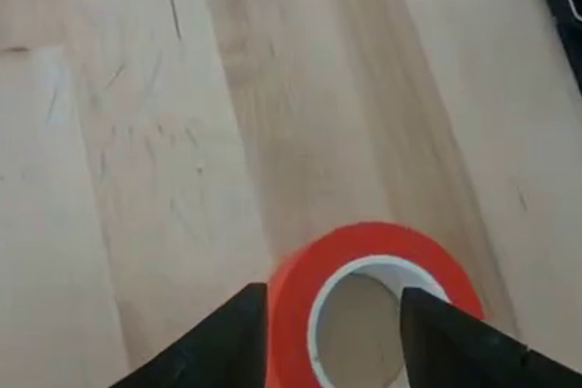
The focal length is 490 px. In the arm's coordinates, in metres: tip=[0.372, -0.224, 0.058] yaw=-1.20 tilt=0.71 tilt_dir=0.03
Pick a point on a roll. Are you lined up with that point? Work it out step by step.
Roll: pixel (370, 340)
Spot straight below the gripper: (312, 316)
Offset right in the picture ≈ 0.026 m
Offset up in the picture ≈ -0.004 m
Picture right, in the arm's axes = (cos(yaw), sin(yaw)) = (cos(-1.20), sin(-1.20)) = (0.362, -0.932)
Picture up, in the arm's axes = (-sin(yaw), cos(yaw)) = (0.932, 0.362)
Move = offset right × picture right + offset up × picture up = 0.026 × (0.362, -0.932) + (-0.004) × (0.932, 0.362) = (0.006, -0.026) m
Goal = tip + move = (0.372, -0.224) + (0.006, -0.026) = (0.378, -0.250) m
Length of the move = √(0.006² + (-0.026)²) = 0.027 m
Lined up (within 0.02 m)? 0.027 ≥ 0.02, so no
